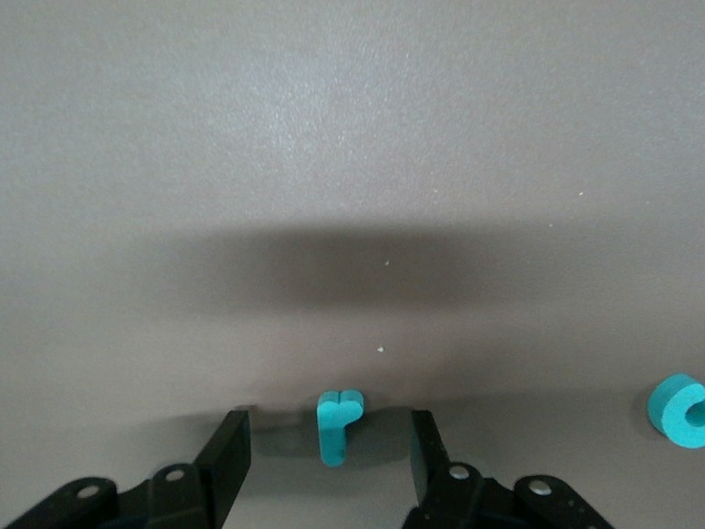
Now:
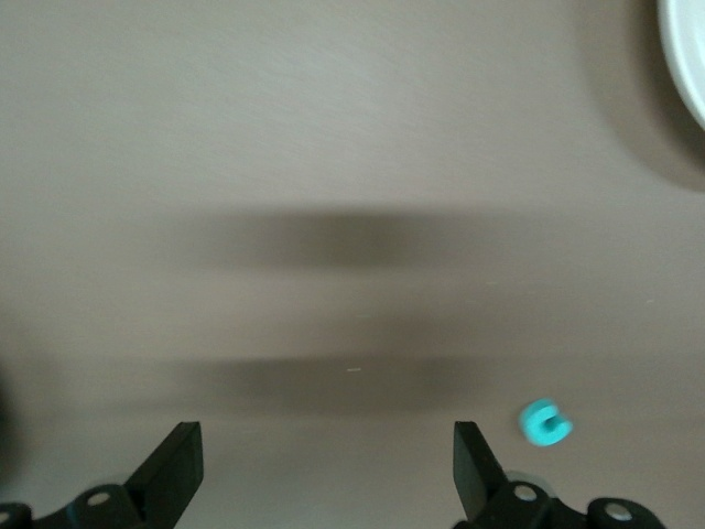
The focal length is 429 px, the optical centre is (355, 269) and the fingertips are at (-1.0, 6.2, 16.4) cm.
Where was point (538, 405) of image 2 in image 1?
[671, 386]
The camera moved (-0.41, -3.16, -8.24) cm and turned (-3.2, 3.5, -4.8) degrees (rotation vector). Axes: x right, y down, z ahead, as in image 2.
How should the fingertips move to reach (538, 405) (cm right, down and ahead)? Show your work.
Same point in image 1: (671, 386)
Lens distortion: small
Corrected for the turn = (671, 386) rotated by (3.2, -3.5, 4.8) degrees = (619, 380)
Disparity in x = 619 - 538 = 81 px
Pixels from centre = 619 - 355 = 264 px
Depth = (focal length * move right - pixels from centre * move ahead) / disparity = (429 * (-0.41) - 264 * (-8.24)) / 81 = (-175.89 - (-2175.36)) / 81 = 1999.47 / 81 = 24.7 cm
Right of the camera = (x - centre x) * depth / focal length = (538 - 355) * 24.7 / 429 = 10.5 cm
Down from the camera = (y - centre y) * depth / focal length = (405 - 269) * 24.7 / 429 = 7.8 cm
Offset = (right, down, depth) - fingertips = (10.5, 7.8, 24.7) - (-1.0, 6.2, 16.4) = (11.5, 1.6, 8.3) cm
Between the fingers? no
